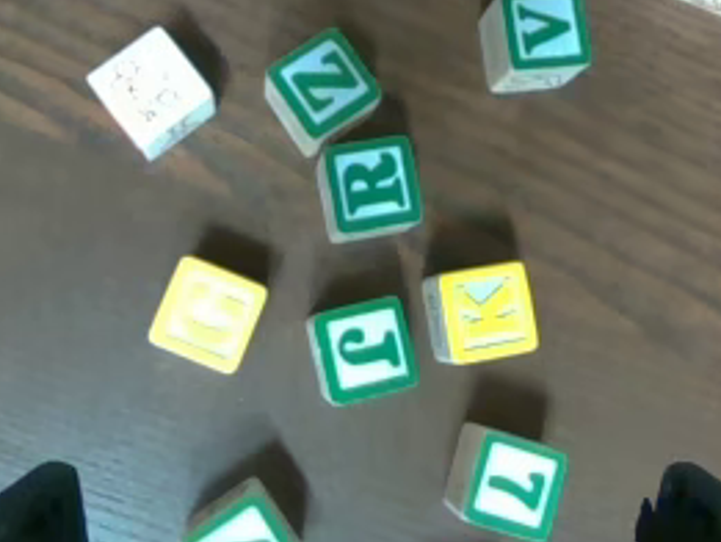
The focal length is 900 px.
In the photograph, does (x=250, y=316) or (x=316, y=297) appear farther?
(x=316, y=297)

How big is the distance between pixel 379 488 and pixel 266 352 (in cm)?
6.2

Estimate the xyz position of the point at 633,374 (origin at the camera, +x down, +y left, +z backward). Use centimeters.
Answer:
(3.8, -10.1, -33.6)

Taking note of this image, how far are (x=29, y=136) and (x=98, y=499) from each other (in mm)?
128

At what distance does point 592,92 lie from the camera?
13.46 inches

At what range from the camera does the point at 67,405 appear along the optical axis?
311mm

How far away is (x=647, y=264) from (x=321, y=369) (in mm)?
133

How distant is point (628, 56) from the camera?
1.132 feet

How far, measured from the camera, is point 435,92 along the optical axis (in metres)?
0.334

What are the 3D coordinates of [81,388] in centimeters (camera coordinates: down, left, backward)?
(4.0, 9.6, -31.2)

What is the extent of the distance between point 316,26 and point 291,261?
3.48 inches

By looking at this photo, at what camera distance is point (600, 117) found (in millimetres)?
342

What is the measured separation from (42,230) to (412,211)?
0.130 m

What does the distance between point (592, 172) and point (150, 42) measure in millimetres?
169

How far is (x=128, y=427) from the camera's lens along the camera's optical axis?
1.028 feet

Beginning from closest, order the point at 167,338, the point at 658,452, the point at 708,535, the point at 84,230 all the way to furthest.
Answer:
the point at 708,535, the point at 167,338, the point at 84,230, the point at 658,452

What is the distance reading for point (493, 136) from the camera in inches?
13.22

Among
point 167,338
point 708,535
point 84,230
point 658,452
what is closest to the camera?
point 708,535

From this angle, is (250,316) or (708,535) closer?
(708,535)

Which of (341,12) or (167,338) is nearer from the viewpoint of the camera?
(167,338)

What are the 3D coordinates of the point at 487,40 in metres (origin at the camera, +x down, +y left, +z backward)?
(-0.086, -0.047, -0.329)

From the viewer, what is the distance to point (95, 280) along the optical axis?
1.033 ft

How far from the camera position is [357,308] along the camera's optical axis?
0.295 metres
